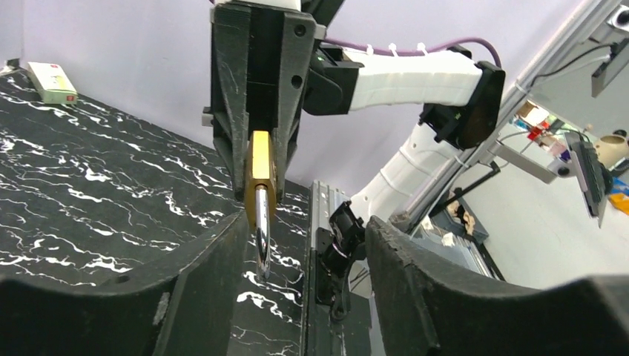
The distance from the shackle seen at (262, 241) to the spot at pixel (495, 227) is 316 centimeters.
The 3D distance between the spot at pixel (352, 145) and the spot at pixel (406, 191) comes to 32 centimeters.
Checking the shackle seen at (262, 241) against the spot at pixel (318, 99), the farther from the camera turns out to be the spot at pixel (318, 99).
